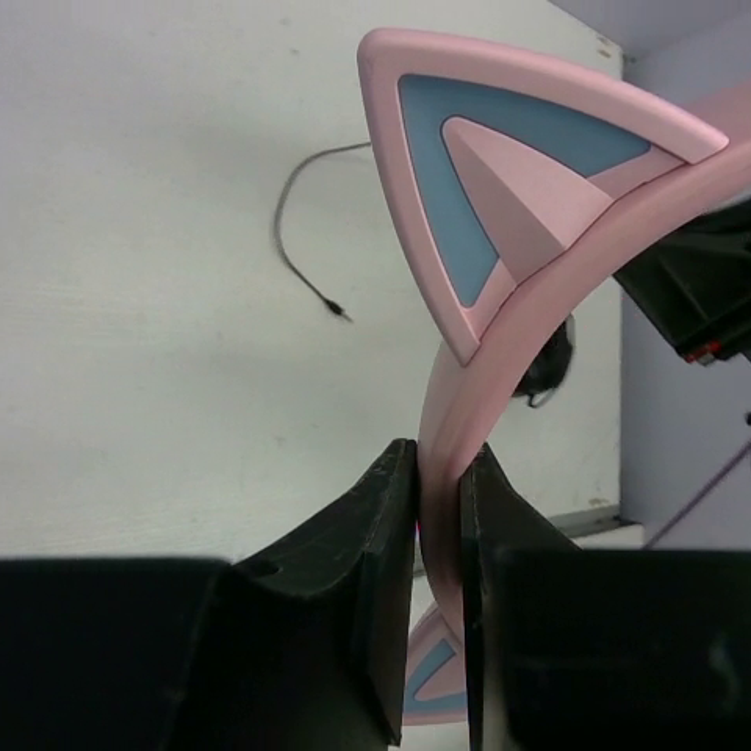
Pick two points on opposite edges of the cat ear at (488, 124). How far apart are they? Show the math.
Real span ≈ 4.3 cm
Edges: (411, 31), (579, 233)
Span in the image = √((579 − 411)² + (233 − 31)²) = 263 px
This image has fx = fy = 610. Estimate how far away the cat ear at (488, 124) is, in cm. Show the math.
Depth = focal length × real span ÷ span in the image = 610 × 4.3 ÷ 263 = 10.0 cm
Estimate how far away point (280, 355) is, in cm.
57.3
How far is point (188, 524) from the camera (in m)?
0.516
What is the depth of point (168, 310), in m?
0.508
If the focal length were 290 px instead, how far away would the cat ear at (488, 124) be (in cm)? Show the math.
Depth = focal length × real span ÷ span in the image = 290 × 4.3 ÷ 263 = 4.7 cm
